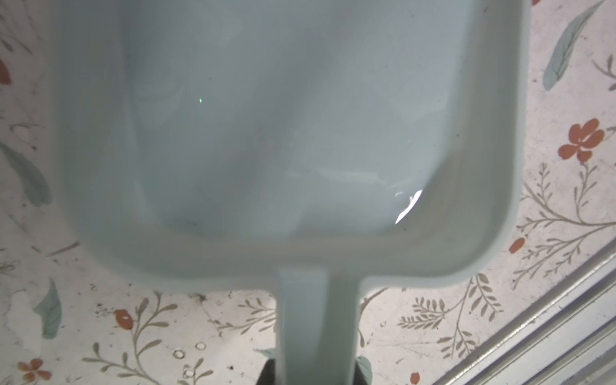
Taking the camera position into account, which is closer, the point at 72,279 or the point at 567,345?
the point at 72,279

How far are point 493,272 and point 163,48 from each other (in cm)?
16.8

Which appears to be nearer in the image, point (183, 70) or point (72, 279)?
point (183, 70)

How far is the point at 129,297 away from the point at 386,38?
0.479ft

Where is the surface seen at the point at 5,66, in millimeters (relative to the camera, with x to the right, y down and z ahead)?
(-103, -40, 101)

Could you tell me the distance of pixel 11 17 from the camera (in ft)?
0.32

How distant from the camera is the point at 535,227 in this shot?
0.445 ft

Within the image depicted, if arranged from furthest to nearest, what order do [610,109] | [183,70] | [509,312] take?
[509,312], [610,109], [183,70]

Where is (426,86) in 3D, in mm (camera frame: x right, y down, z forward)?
(41, -34, 102)

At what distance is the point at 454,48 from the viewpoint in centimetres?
10.1

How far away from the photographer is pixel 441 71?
0.333 feet

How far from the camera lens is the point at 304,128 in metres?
0.10

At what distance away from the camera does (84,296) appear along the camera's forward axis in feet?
0.42

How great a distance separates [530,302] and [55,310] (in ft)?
0.78

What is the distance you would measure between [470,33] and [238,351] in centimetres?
16.2

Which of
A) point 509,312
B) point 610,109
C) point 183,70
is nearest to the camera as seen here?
point 183,70

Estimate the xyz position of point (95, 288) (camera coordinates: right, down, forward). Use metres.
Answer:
(-0.095, 0.041, 0.126)

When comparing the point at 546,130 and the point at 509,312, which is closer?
the point at 546,130

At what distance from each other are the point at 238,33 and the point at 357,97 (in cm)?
4.4

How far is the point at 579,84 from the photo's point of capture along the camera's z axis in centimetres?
11.8

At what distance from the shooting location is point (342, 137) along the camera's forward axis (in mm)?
103

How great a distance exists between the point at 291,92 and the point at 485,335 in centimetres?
15.8

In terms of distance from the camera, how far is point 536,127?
0.400ft
